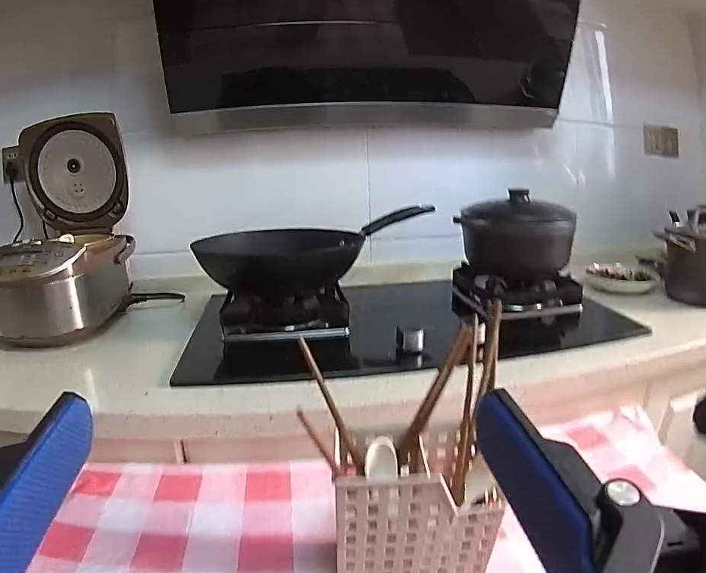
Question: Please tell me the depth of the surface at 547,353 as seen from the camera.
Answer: 67 centimeters

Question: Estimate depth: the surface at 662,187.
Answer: 124 centimeters

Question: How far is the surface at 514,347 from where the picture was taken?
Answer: 70 centimeters

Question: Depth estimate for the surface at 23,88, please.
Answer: 88 centimeters

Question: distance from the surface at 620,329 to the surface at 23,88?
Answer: 142 centimeters

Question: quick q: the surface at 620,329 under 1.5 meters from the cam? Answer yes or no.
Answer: yes

